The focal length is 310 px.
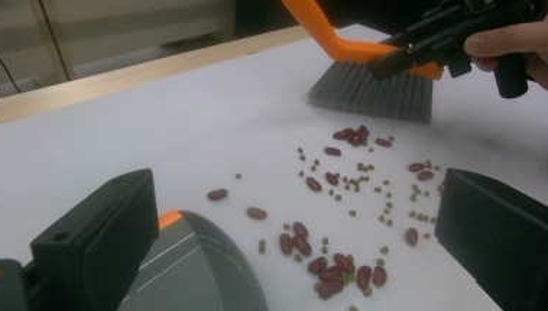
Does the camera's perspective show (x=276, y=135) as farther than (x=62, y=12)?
No

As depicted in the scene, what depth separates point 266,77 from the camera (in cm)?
42.3

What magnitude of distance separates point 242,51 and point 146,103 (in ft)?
0.781

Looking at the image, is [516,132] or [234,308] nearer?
[234,308]

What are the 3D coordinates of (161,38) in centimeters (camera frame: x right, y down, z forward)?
(-54.0, -55.9, 149.0)

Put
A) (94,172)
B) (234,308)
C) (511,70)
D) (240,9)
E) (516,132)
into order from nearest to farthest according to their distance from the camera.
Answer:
(234,308)
(94,172)
(511,70)
(516,132)
(240,9)

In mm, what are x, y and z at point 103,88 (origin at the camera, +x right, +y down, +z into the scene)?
(-221, -86, 400)

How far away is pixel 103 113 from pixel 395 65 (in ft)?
0.989

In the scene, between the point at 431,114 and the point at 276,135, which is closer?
the point at 276,135

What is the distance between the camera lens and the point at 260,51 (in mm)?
492

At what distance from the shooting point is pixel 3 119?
13.11 inches

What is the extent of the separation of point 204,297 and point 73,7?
55.06 inches

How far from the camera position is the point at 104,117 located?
1.052 ft

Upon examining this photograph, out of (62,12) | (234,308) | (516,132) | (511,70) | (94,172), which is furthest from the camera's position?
(62,12)

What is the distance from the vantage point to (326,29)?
0.315 meters

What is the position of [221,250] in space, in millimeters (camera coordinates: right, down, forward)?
(-33, 60, 193)

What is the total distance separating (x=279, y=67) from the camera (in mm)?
454

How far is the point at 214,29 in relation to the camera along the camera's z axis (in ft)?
5.445

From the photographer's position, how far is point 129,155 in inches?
11.05

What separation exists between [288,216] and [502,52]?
8.51 inches

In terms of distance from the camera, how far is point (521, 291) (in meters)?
0.067

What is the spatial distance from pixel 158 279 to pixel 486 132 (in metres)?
0.376

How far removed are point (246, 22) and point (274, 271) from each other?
1507 millimetres
